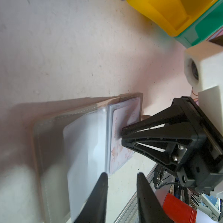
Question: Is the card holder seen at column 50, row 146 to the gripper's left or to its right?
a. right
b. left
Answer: b

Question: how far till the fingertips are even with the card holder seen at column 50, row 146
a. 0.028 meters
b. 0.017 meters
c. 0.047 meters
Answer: b

